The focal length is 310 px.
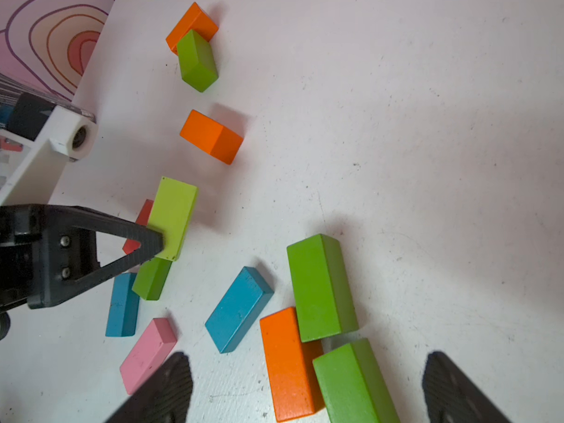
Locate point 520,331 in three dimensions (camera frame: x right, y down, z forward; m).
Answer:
(0.131, 0.061, 0.162)

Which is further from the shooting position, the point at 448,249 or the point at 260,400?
the point at 260,400

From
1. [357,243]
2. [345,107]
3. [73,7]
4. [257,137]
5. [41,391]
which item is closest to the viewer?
[357,243]

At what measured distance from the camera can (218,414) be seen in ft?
0.87

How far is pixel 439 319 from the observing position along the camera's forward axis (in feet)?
0.61

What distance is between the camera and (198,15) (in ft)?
1.24

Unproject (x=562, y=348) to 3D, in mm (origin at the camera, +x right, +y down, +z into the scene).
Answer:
(144, 65, 151)

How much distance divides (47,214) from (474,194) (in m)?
0.29

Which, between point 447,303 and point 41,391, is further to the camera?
point 41,391

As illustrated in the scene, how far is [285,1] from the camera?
1.107ft

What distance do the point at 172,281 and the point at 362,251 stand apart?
0.20 meters

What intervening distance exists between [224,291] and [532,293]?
0.23m

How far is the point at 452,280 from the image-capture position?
7.34 inches

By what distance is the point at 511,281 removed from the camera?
0.17 meters

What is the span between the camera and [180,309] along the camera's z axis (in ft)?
1.04

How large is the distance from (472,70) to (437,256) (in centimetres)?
12.6

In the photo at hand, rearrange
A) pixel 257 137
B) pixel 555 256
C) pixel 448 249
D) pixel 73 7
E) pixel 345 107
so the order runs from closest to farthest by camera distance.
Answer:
pixel 555 256 < pixel 448 249 < pixel 345 107 < pixel 257 137 < pixel 73 7

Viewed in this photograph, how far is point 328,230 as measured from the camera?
0.799 feet

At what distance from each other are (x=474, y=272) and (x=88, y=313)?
0.42 m

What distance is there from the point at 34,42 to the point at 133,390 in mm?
619

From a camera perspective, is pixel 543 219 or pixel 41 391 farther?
pixel 41 391

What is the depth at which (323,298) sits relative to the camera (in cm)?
20.2

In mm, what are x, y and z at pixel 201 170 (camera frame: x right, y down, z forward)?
(-87, -43, 350)
